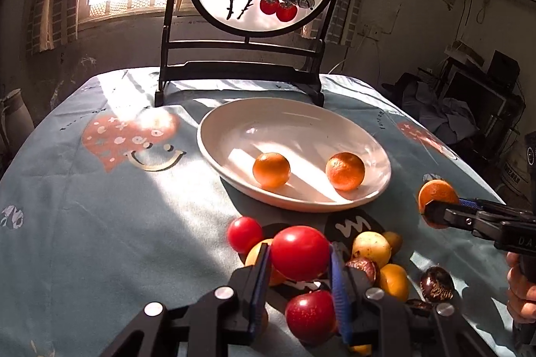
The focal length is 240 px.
I'm curious, is the red tomato at pixel (299,249) wider than 5.7 cm?
A. No B. Yes
Answer: A
Is the white oval plate at pixel (235,132) closer to the camera or farther from it than the red tomato at pixel (299,249)?
A. farther B. closer
Answer: A
To get to the white oval plate at pixel (235,132), does the red tomato at pixel (299,249) need to travel up or down in the frame?
A. up B. down
Answer: A
